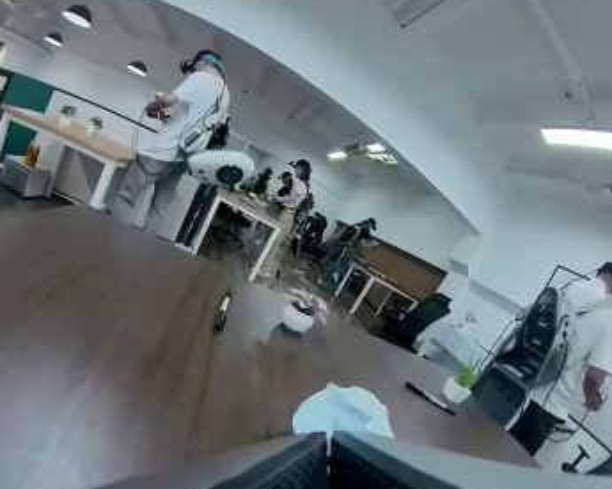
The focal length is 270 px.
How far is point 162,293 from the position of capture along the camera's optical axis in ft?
1.21

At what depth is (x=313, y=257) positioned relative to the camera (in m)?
5.43

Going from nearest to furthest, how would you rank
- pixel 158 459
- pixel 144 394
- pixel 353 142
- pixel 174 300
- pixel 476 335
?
pixel 158 459 → pixel 144 394 → pixel 174 300 → pixel 476 335 → pixel 353 142

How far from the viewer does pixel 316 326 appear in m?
0.57

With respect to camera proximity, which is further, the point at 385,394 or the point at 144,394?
the point at 385,394

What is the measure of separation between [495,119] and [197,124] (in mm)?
3165

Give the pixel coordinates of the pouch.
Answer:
(345, 410)

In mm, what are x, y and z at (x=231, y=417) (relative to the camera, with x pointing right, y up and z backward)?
(-75, -163, -219)

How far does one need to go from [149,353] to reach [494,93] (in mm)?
3814

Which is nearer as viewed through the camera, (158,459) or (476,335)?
(158,459)

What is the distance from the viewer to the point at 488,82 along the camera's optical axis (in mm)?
2522

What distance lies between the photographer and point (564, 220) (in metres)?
2.45

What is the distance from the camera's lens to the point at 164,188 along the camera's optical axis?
1799mm

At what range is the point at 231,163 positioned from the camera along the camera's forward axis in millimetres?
1694

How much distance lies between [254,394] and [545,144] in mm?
3784

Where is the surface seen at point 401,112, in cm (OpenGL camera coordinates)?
(100.4, 146.1, -274.7)

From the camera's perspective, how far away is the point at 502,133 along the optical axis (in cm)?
287.4

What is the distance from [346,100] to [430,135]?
3.475 ft
